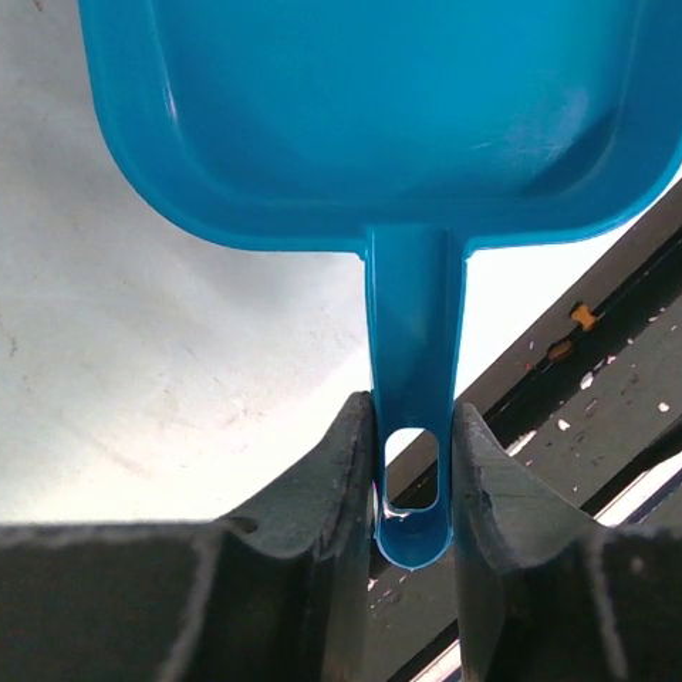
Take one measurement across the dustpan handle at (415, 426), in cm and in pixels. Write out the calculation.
Actual size ~ 7.7 cm
Opposite edges: (415, 226), (415, 567)
Apparent size = 567 - 226 = 341 px
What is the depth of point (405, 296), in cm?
12.7
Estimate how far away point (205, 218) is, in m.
0.12
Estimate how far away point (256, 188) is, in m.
0.13
